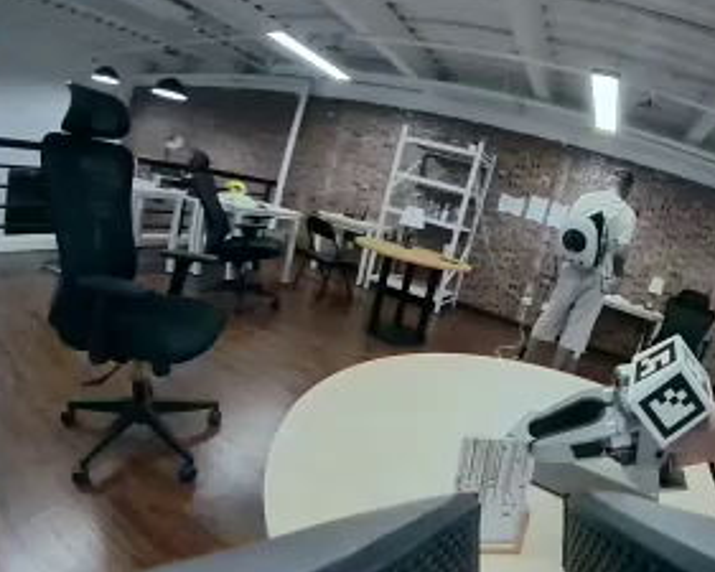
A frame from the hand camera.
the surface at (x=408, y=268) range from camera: 11.0 ft
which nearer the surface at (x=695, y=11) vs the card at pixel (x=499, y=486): the card at pixel (x=499, y=486)
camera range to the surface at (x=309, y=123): 17.2 ft
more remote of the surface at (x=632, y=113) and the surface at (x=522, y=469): the surface at (x=632, y=113)
